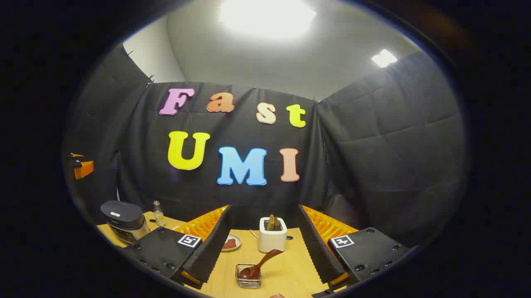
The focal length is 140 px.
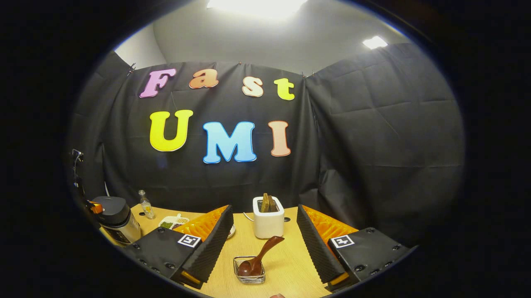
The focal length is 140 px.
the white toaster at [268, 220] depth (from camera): 17.3 inches
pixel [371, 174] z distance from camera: 22.7 inches
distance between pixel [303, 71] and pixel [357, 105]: 42.1 inches
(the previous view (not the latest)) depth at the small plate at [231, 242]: 20.3 inches
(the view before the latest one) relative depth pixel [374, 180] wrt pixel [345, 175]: -9.7 inches
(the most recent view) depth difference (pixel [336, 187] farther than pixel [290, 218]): 6.6 inches
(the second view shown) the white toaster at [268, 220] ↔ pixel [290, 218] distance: 10.1 inches
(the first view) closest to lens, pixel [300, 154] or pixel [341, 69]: pixel [300, 154]
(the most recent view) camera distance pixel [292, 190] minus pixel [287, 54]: -11.8 inches
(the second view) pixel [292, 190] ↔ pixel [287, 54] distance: 72.7 inches
